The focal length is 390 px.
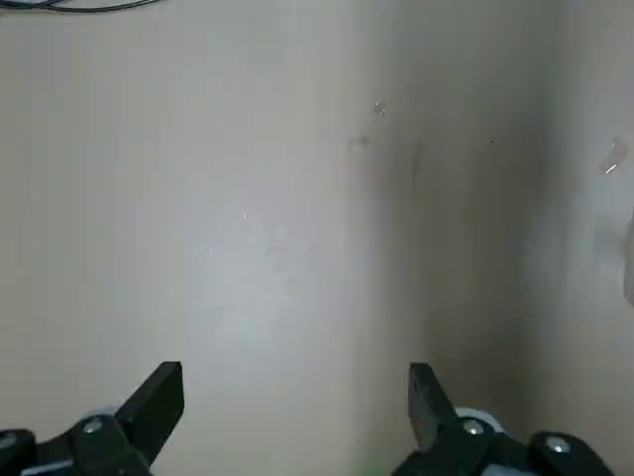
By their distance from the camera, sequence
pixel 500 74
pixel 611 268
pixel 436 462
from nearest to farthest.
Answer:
pixel 436 462, pixel 500 74, pixel 611 268

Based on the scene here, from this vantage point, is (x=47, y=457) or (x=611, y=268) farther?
(x=611, y=268)

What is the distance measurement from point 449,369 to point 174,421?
59.4 cm

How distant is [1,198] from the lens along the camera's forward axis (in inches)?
23.55

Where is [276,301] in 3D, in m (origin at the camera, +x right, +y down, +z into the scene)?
(-0.068, 0.095, 0.624)

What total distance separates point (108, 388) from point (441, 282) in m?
0.588

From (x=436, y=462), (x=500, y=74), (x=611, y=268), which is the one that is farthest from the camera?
(x=611, y=268)

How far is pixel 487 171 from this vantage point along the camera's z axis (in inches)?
23.01

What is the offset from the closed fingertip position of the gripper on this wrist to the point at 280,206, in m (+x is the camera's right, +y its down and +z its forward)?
(-0.050, -0.108, 0.442)

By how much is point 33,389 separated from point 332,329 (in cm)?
52.5

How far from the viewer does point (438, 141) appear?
578mm

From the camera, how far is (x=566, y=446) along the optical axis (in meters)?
0.087

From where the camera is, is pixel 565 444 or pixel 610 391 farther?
pixel 610 391

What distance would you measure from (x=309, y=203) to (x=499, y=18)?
383mm

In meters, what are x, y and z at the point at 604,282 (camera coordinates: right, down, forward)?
(0.460, 0.062, 0.612)

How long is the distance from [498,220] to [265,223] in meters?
0.363

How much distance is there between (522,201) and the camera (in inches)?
23.30

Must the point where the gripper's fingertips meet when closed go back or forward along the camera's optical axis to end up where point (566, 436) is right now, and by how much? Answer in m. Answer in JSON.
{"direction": "back", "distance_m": 0.067}

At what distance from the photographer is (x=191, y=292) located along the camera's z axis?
623 mm

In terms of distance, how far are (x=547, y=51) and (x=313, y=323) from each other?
1.770 feet

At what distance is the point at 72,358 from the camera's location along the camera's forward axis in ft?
2.115

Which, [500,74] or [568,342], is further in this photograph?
[568,342]

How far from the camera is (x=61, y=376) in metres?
0.650

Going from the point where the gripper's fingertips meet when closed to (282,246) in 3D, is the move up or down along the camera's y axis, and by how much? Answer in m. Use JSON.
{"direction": "up", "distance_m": 0.046}

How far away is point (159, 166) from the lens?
0.588 metres

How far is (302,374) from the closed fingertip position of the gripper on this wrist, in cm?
51.8

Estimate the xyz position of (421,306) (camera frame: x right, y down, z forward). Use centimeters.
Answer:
(16.7, 10.3, 62.3)
